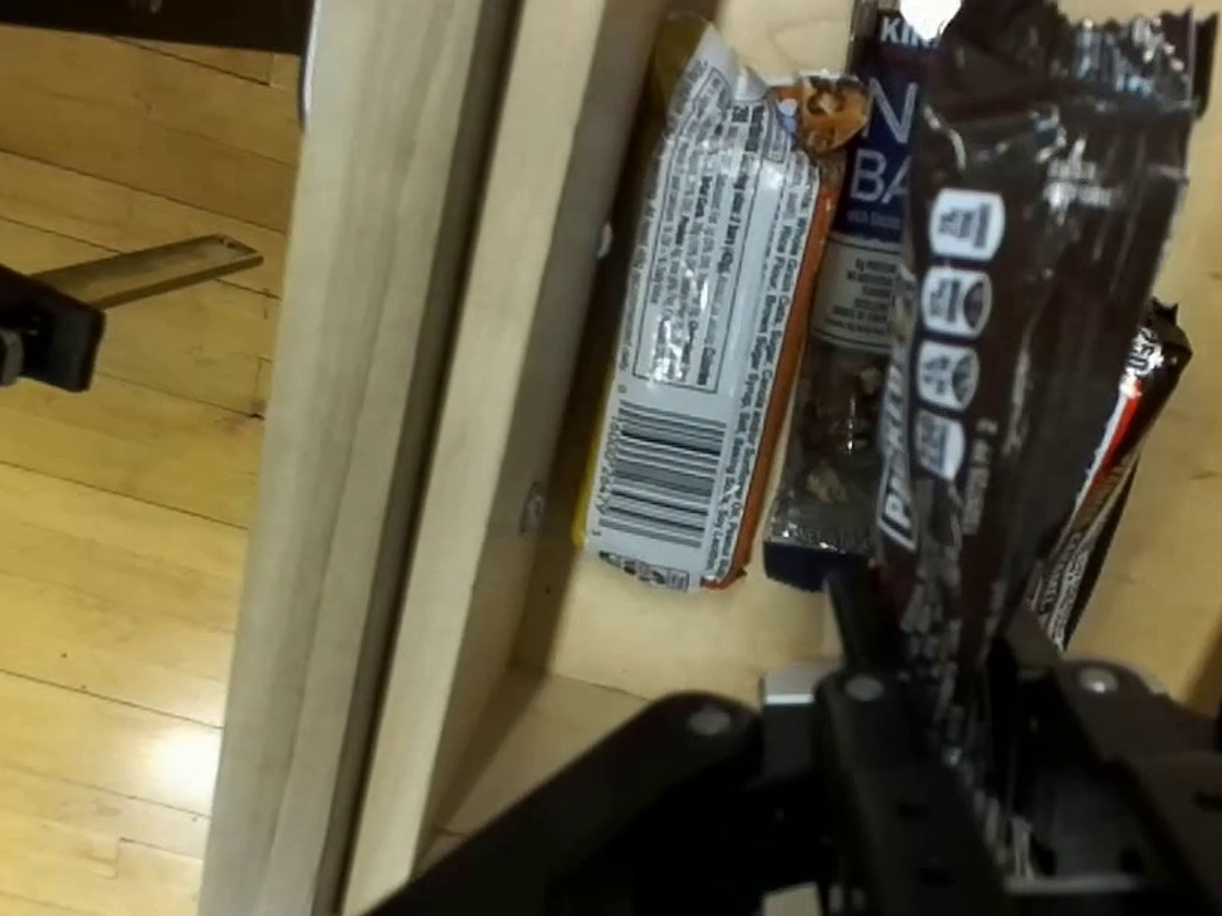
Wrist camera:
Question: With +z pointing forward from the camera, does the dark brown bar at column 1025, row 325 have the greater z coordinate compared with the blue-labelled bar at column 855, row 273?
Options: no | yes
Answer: no

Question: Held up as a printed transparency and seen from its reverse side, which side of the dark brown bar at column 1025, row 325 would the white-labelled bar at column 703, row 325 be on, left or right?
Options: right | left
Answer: right

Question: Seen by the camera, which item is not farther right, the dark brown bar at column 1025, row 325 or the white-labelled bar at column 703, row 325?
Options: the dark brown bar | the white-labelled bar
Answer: the white-labelled bar

